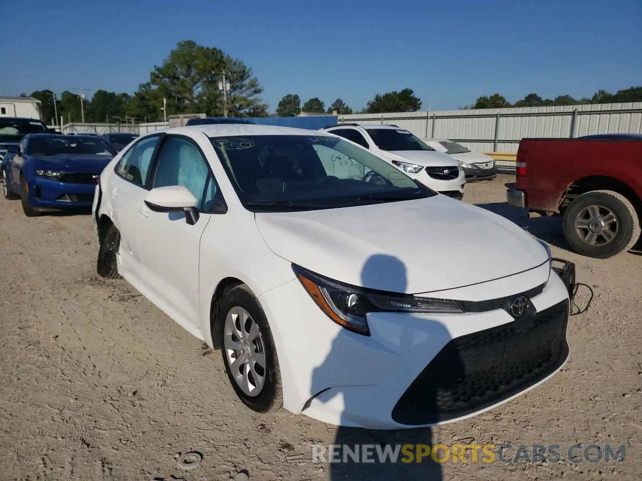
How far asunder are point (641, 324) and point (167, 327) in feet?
12.9

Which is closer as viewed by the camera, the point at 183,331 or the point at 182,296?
the point at 182,296

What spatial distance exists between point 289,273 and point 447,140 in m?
16.9

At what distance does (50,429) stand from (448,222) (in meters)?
2.53

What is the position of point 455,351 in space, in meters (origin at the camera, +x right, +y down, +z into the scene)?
(0.60, 0.50, 2.24)

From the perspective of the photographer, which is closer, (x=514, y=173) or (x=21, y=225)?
(x=21, y=225)

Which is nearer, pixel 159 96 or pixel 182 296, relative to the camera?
pixel 182 296

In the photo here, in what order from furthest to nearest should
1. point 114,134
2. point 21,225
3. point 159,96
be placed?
point 159,96 > point 114,134 > point 21,225

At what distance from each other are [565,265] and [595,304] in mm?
1508

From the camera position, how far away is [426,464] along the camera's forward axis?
2.49 meters

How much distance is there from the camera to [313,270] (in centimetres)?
241

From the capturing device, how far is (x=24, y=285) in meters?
5.13

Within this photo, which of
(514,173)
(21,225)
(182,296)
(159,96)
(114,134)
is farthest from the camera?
(159,96)

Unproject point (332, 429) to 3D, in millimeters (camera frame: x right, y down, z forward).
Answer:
(62, 1057, 2783)

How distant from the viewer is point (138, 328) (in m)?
4.11

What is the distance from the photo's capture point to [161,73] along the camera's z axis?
233 ft

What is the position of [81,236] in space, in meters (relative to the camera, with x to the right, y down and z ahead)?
(-3.60, -0.06, 7.49)

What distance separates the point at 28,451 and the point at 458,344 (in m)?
2.22

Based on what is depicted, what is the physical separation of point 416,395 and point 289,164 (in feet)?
6.27

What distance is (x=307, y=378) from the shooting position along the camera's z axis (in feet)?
7.79

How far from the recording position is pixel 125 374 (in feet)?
11.0

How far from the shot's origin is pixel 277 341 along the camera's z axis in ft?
8.04

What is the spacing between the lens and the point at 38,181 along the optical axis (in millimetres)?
8523
